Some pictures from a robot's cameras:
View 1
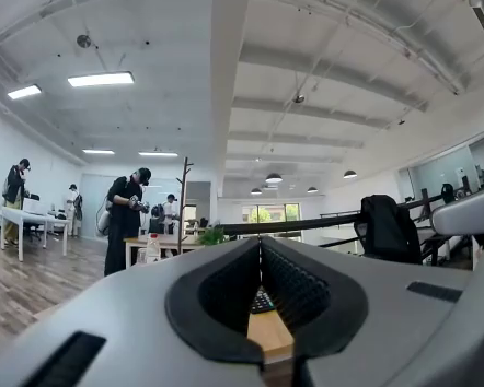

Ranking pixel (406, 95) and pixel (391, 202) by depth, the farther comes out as pixel (406, 95).
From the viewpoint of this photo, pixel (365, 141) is 5.7 m away.
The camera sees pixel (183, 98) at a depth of 3.5 m.
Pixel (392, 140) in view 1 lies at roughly 4.6 m from the camera.
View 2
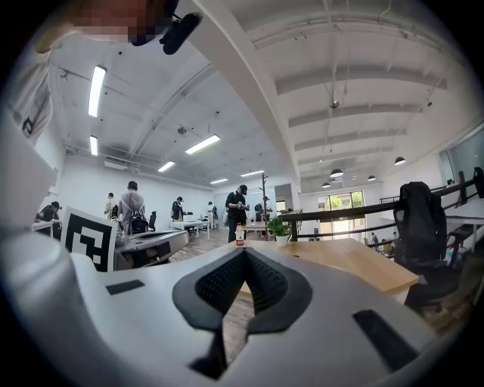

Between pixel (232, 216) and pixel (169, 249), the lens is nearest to pixel (169, 249).
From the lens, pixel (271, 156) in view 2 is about 5.7 m away.
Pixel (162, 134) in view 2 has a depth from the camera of 3.3 m.
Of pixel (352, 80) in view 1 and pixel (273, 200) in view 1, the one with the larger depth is pixel (273, 200) in view 1.
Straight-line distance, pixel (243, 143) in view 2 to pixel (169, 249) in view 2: 4.8 m.
